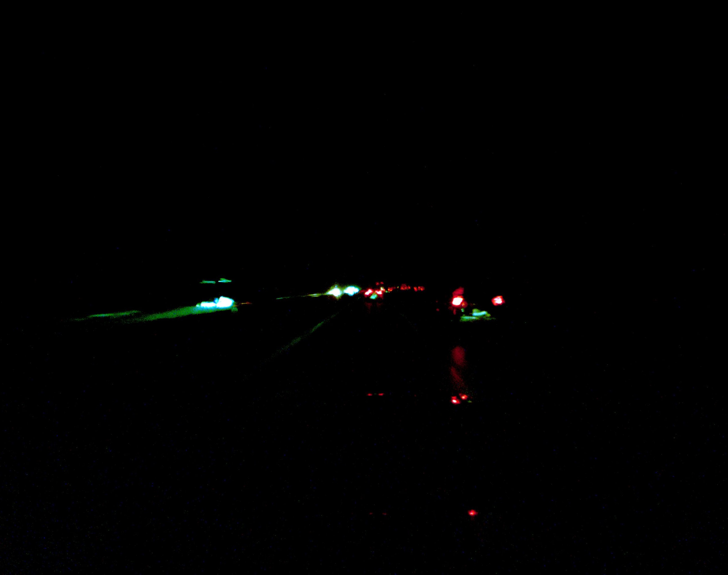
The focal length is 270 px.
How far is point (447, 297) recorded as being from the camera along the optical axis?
1071 cm

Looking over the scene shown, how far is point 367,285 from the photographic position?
2883 centimetres

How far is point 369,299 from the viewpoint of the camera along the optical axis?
28.9 meters

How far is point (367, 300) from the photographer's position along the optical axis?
2890 cm

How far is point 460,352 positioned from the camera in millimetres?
6458

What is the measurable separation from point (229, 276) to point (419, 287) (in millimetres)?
50387

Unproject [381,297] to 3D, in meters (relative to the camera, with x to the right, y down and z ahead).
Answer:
(1.34, 1.21, 28.91)

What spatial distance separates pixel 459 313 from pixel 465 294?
0.62 metres

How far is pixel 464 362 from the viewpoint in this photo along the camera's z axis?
5.72 meters

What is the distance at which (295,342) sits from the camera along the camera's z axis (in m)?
7.94

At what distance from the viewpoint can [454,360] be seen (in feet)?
19.1

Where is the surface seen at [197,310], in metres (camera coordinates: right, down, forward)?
(-5.18, 0.73, 8.22)

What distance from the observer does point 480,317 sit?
26.7ft

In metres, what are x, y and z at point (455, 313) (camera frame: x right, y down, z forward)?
(2.70, 0.84, 8.50)
